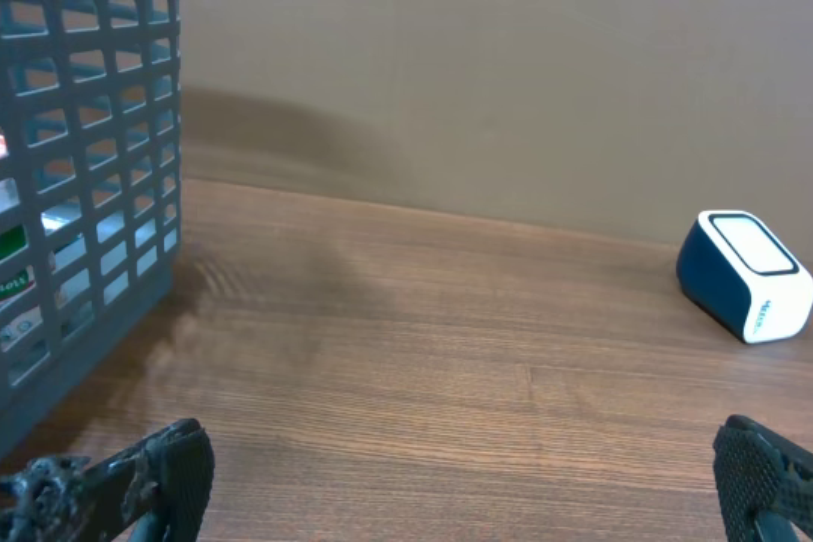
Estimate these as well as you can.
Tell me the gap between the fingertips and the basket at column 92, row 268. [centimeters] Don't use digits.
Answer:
Thirty centimetres.
